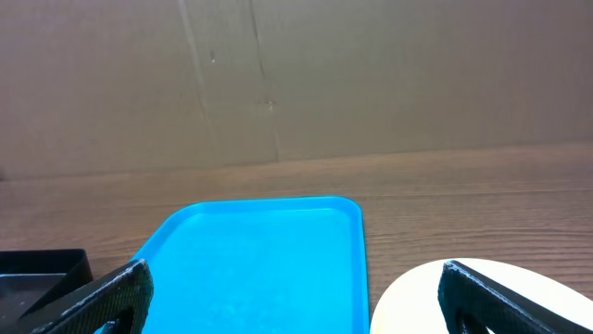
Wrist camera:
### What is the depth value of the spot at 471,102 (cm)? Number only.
54.0

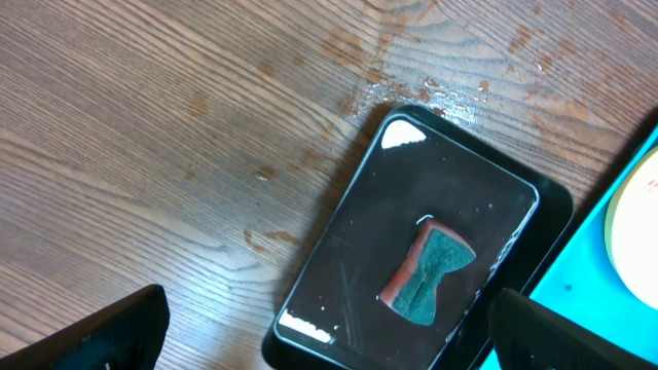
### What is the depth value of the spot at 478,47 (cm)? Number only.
29.7

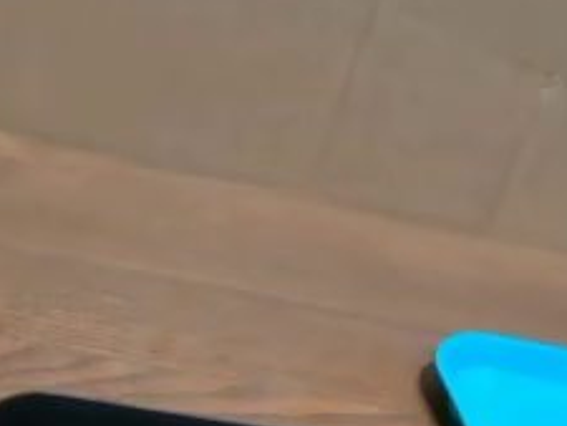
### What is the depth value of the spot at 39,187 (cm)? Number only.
52.5

